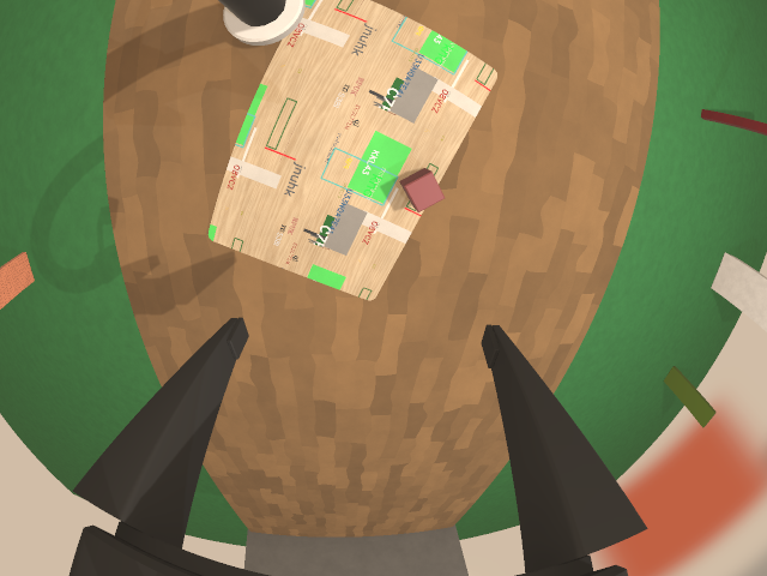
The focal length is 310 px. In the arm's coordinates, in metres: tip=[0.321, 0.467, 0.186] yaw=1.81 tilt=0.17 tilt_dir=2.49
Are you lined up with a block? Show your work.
Block: pixel (422, 190)
Going straight down, the gripper lands at: (350, 200)
Gap right in the picture ~ 0.078 m
Gap up in the picture ~ 0.019 m
Picture right, in the arm's axes = (cos(yaw), sin(yaw)) = (cos(1.81), sin(1.81)) = (-0.237, 0.972)
Picture up, in the arm's axes = (-sin(yaw), cos(yaw)) = (-0.972, -0.237)
Move = gap right * picture right + gap up * picture up = 0.078 * (-0.237, 0.972) + 0.019 * (-0.972, -0.237) = (-0.037, 0.071) m
Target = tip + move = (0.321, 0.467) + (-0.037, 0.071) = (0.284, 0.538) m
Distance to move = sqrt((-0.037)**2 + 0.071**2) = 0.080 m
Lined up (within 0.02 m)? 0.080 >= 0.02, so no
